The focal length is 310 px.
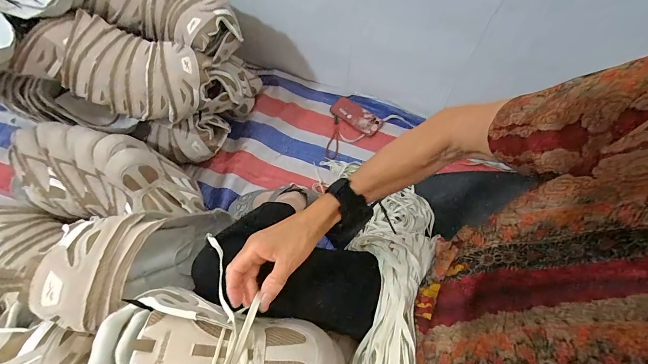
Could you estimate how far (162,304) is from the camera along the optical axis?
0.33 meters

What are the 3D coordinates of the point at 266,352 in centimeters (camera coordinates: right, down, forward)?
(-6.3, 18.7, 33.9)

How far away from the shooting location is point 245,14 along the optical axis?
85.4cm

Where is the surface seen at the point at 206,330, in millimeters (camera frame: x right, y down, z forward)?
(-129, 163, 339)

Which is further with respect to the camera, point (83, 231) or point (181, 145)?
point (181, 145)

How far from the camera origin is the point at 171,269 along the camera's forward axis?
0.50 meters

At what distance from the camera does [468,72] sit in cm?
82.6

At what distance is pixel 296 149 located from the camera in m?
0.87

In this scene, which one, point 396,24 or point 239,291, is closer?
point 239,291

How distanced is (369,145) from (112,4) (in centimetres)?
70.2

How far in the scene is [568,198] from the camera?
0.726 ft

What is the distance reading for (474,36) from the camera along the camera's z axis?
28.26 inches

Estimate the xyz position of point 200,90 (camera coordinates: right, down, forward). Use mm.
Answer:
(-264, -196, 660)

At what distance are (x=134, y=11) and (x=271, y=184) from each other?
19.76 inches

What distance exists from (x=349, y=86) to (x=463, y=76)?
318mm

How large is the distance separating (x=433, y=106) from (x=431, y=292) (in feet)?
2.28

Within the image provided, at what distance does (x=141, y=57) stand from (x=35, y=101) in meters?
0.30

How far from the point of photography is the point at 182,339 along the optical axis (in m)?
0.33

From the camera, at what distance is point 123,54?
2.051ft

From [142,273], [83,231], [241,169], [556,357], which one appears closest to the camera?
[556,357]

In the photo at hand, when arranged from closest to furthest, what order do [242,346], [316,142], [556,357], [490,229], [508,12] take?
[556,357] < [490,229] < [242,346] < [508,12] < [316,142]

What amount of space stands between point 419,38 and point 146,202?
0.74m

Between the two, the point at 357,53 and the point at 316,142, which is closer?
the point at 357,53
